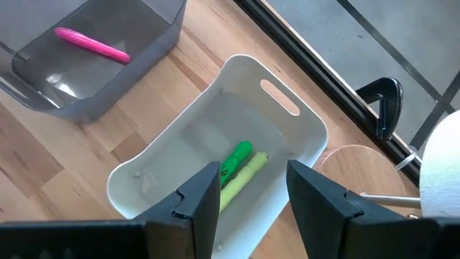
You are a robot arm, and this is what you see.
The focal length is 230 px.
Quick one: fingertip distance to the yellow marker at (259,160) (cm)? Round it. Number only.
18
Quick one: fingertip distance to the pink marker at (74,37) (cm)? Round it. Number only.
30
Quick one: fingertip distance to the green marker at (243,150) (cm)? Round it. Number only.
18
